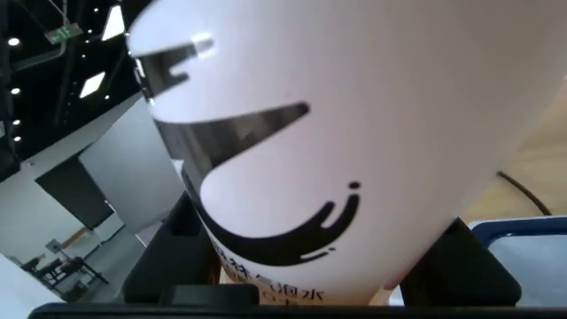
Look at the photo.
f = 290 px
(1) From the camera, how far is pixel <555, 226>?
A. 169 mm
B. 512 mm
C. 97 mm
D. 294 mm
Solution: D
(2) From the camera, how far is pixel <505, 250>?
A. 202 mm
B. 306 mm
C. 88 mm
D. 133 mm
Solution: B
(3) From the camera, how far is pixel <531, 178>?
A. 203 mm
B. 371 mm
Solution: B
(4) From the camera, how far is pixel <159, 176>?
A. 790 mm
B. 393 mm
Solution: A
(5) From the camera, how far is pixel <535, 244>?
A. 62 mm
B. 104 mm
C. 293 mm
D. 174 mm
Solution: C
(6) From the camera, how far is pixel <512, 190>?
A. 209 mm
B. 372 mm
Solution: B
